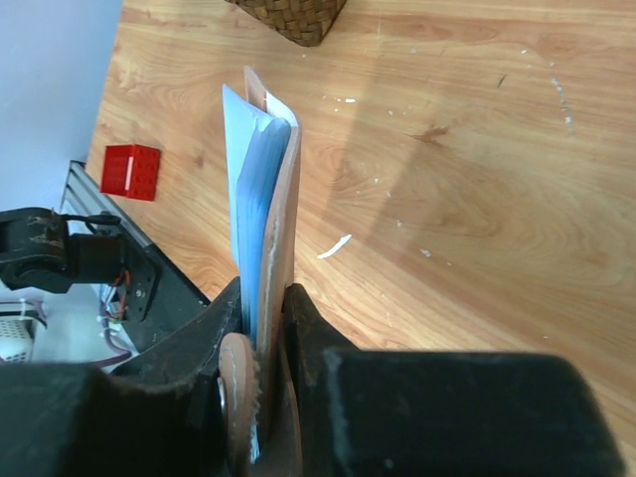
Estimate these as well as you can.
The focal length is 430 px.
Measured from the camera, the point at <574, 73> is 22 cm away.
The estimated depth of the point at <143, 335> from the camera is 49 cm.
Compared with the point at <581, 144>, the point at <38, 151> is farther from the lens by 47 cm.
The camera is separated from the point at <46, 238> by 44 cm.
